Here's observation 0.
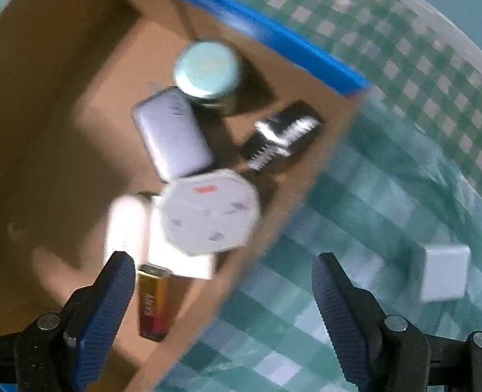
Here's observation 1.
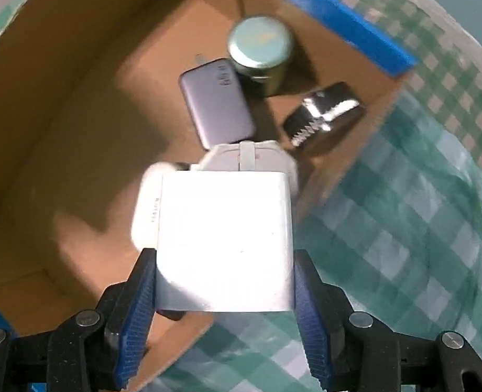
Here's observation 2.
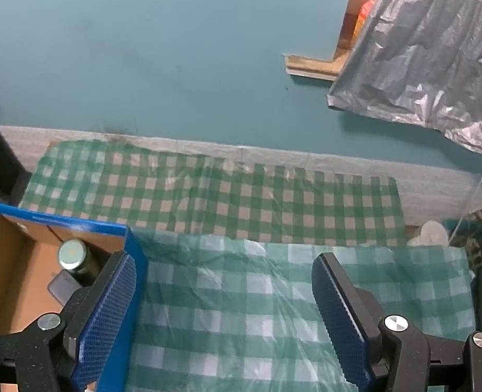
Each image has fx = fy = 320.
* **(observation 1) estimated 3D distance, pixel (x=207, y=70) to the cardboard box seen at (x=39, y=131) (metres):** 0.178
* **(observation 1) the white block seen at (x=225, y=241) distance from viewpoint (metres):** 0.111
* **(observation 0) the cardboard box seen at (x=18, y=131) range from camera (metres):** 0.241
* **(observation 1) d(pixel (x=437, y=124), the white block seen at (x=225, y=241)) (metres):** 0.241
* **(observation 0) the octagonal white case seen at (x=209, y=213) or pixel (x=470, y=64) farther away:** pixel (x=470, y=64)
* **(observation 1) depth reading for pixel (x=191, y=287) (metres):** 0.108
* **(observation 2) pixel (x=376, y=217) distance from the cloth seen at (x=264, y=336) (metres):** 0.605
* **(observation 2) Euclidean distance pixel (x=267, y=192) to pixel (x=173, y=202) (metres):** 0.262
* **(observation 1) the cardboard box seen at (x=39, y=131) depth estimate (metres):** 0.264
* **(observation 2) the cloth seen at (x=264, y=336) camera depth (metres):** 0.395
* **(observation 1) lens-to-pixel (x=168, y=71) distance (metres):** 0.262
